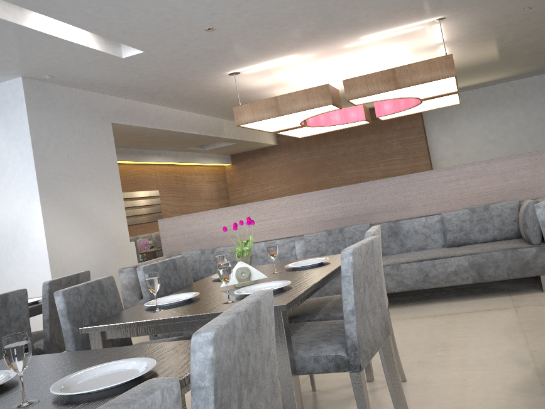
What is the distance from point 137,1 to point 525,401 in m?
3.33

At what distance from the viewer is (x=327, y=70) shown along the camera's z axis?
692 centimetres

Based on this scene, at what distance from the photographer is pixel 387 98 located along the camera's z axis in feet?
20.2

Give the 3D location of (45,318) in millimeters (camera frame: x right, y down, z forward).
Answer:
(-1152, 577, 2901)

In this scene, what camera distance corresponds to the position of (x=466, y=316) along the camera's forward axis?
368 cm

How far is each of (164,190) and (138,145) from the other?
1445mm

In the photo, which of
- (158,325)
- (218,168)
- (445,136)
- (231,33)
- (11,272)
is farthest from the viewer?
(218,168)

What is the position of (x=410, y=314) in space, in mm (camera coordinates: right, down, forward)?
(993, 788, 4035)

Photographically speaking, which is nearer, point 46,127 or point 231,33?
point 231,33

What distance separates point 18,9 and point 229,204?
8.23 metres

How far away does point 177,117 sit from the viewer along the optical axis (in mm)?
7722

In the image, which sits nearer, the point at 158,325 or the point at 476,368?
the point at 158,325

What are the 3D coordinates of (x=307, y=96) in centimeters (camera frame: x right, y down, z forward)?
(37, -117, 595)

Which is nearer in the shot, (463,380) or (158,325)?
(158,325)

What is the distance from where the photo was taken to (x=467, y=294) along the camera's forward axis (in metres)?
4.32

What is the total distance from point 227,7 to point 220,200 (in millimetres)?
7540

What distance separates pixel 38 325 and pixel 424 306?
135 inches

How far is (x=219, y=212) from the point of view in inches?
222

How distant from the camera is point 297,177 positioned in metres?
11.5

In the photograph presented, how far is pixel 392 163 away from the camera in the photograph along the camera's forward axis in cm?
1078

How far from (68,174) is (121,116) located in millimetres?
1249

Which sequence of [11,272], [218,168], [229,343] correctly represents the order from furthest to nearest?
1. [218,168]
2. [11,272]
3. [229,343]

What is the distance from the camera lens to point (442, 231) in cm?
472
